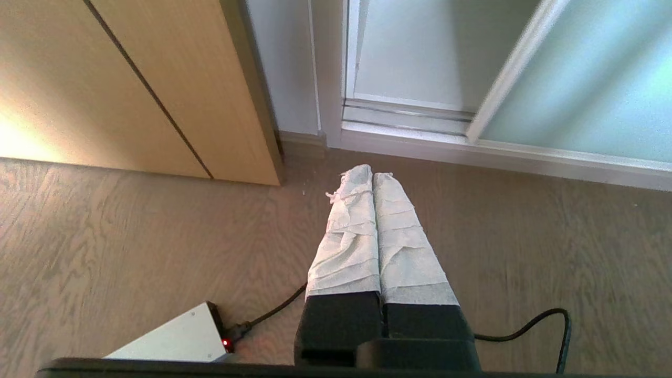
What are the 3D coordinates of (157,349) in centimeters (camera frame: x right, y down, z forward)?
(-32.0, 27.8, 60.0)

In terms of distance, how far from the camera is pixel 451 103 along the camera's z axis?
816mm

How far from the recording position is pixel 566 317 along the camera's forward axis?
67.6cm

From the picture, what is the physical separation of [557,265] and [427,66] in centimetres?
55.2

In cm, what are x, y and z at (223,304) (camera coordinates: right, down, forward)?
(-23.1, 22.5, 69.0)

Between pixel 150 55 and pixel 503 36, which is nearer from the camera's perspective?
pixel 150 55

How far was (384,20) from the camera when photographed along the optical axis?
0.929 meters

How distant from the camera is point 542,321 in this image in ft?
2.230

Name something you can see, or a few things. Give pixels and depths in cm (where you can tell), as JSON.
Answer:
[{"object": "black cable", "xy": [531, 325]}, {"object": "door track", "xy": [409, 112], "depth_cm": 80.7}, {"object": "grey box", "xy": [172, 341], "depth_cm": 60.8}, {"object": "wooden floor", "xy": [130, 237], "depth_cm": 74.8}]

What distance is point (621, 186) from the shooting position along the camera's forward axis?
31.81 inches

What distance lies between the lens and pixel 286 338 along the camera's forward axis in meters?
0.663

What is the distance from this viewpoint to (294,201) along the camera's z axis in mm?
784

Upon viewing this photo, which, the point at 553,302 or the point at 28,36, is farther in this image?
the point at 553,302

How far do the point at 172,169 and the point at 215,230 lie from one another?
16.5cm

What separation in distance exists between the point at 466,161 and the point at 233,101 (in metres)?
0.563

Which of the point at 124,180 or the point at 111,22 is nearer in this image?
the point at 111,22

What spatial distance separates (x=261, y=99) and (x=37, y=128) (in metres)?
0.472

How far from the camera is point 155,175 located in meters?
0.807
